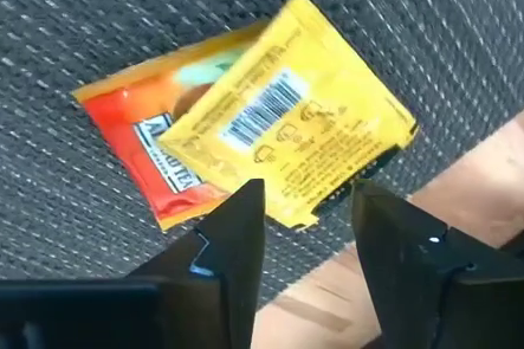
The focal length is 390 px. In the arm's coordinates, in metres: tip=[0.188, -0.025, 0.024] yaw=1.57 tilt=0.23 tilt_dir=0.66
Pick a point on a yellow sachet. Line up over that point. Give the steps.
Yellow sachet: at (282, 136)
Going straight down, the gripper lands at: (295, 139)
Offset right in the picture: about -0.005 m
Offset up in the picture: about 0.002 m
Picture right, in the arm's axes = (cos(yaw), sin(yaw)) = (cos(1.57), sin(1.57)) = (0.001, 1.000)
Picture up, in the arm's axes = (-sin(yaw), cos(yaw)) = (-1.000, 0.001)
Move = offset right * picture right + offset up * picture up = -0.005 * (0.001, 1.000) + 0.002 * (-1.000, 0.001) = (-0.002, -0.005) m
Target = tip + move = (0.188, -0.025) + (-0.002, -0.005) = (0.186, -0.030) m
Length of the move = sqrt((-0.002)^2 + (-0.005)^2) = 0.005 m
Lined up before moving (within 0.02 m)? 0.005 < 0.02, so yes
